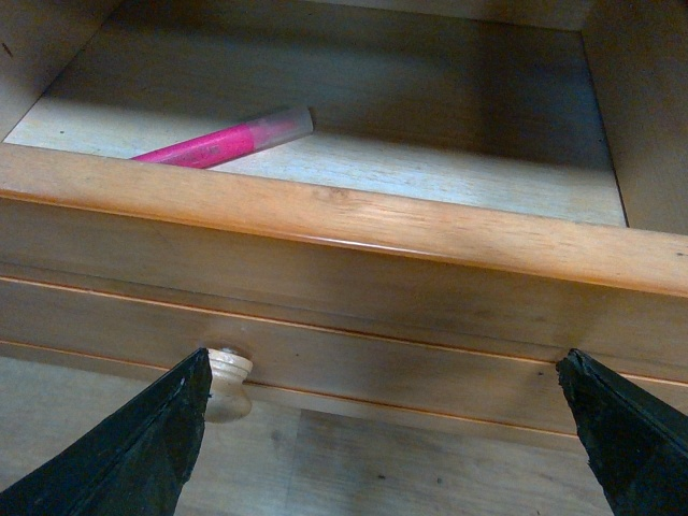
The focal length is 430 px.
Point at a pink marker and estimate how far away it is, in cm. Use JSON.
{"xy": [206, 151], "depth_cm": 21.0}
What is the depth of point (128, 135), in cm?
22.6
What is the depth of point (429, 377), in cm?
11.2
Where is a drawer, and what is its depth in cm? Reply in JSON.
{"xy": [404, 262], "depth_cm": 7.3}
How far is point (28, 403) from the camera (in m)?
0.451
